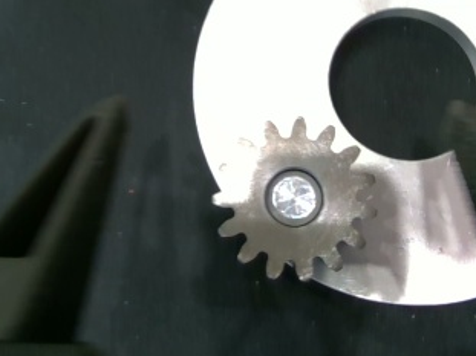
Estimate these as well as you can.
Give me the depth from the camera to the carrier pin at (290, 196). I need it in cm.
around 13.9 cm
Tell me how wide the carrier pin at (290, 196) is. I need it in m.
around 0.015 m
